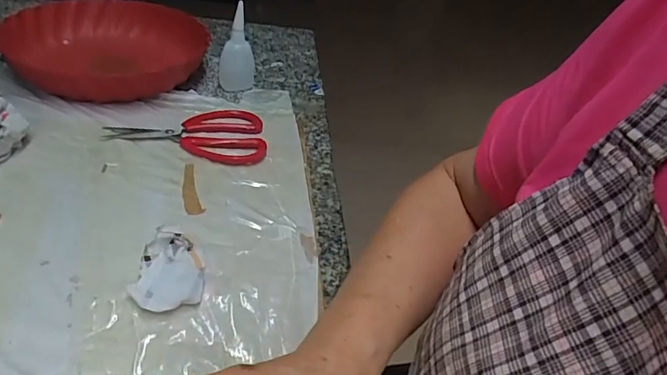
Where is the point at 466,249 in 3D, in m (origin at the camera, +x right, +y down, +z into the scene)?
(0.076, 0.036, 0.280)

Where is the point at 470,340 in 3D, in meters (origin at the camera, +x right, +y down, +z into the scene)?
(0.065, 0.073, 0.231)

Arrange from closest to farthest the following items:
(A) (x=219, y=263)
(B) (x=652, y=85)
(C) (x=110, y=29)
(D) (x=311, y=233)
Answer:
(B) (x=652, y=85), (A) (x=219, y=263), (D) (x=311, y=233), (C) (x=110, y=29)

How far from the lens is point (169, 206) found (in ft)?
1.33

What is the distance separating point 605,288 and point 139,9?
694 millimetres

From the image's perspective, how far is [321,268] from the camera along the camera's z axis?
400 millimetres

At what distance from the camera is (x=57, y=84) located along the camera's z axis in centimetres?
50.0

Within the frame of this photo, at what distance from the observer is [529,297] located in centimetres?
22.1

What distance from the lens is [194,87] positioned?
1.993 ft

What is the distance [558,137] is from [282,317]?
0.22m

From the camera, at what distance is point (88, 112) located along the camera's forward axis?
507mm

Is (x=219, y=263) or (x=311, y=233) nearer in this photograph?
(x=219, y=263)

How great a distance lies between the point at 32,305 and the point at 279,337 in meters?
0.17

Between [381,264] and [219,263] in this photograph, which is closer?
[381,264]

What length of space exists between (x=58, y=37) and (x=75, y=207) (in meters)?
0.38

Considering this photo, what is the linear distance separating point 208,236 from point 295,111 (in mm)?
257

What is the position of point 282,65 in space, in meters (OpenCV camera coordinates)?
(-0.078, -0.184, 0.708)

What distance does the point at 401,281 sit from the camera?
30.3 cm

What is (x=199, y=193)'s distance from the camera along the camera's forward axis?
1.404ft

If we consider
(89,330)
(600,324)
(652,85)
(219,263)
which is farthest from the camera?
(219,263)

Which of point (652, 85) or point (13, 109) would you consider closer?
point (652, 85)

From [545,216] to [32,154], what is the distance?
442mm

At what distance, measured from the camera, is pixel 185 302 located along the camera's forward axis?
0.33m
